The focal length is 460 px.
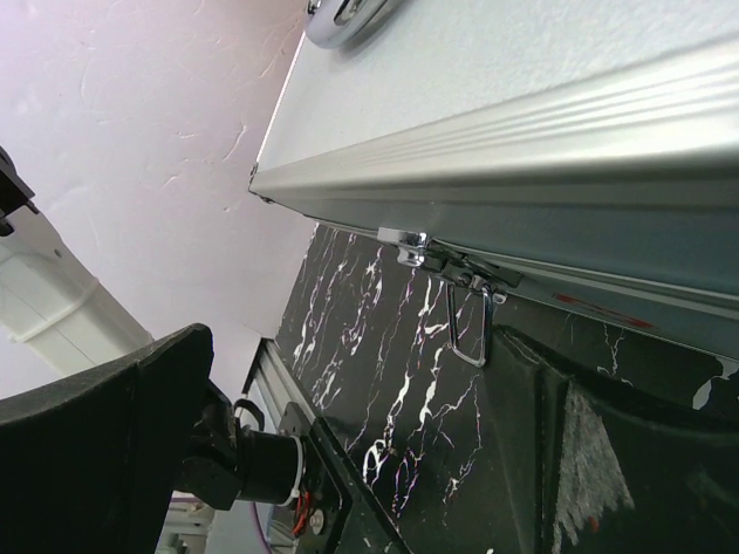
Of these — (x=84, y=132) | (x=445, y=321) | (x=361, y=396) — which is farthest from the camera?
(x=84, y=132)

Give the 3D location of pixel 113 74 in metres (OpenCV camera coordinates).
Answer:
(-0.330, -0.260, 0.589)

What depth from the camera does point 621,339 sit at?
20.3 cm

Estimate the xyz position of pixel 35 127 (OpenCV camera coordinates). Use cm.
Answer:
(-41.5, -18.6, 56.9)

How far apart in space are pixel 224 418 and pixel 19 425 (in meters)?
0.352

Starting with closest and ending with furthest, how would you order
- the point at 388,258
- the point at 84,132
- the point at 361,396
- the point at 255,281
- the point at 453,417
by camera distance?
the point at 453,417 < the point at 361,396 < the point at 388,258 < the point at 84,132 < the point at 255,281

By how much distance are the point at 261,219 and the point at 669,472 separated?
669 mm

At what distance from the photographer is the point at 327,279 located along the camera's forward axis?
573mm

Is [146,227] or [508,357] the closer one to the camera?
[508,357]

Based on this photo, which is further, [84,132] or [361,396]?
[84,132]

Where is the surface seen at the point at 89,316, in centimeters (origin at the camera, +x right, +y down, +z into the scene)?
(-19.6, 2.8, 32.0)

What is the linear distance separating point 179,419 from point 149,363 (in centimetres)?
2.4

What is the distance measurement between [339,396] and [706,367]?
0.320m

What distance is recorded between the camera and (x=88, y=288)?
0.323 m

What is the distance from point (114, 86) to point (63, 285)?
399mm

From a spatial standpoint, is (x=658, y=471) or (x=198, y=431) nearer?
(x=658, y=471)

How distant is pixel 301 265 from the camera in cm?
72.1

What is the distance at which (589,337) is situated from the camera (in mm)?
217

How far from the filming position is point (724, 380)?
0.536ft

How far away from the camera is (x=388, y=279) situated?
42.5 cm

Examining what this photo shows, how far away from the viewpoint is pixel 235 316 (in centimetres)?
70.2

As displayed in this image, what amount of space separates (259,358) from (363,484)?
41.5cm

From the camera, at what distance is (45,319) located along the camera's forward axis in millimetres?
309
